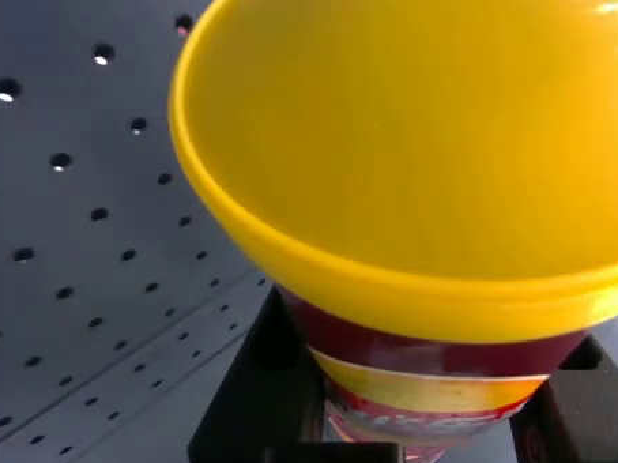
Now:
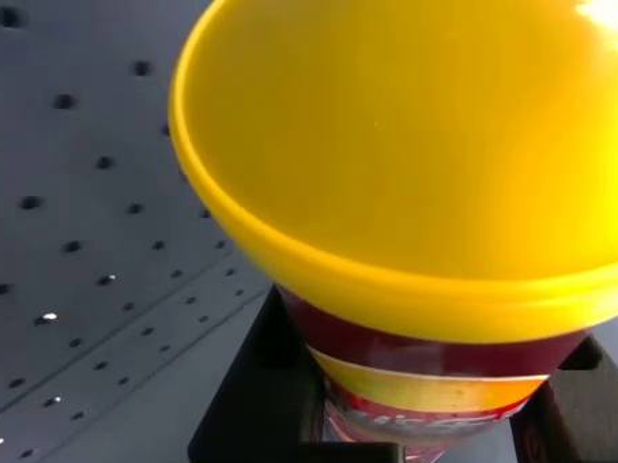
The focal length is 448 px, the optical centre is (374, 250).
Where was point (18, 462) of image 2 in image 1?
out of view
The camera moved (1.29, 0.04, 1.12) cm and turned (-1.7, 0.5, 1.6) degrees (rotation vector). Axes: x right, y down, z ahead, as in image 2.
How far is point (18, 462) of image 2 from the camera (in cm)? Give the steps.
Same point in image 1: out of view, so can't triangulate
Estimated depth ≈ 22.5 cm
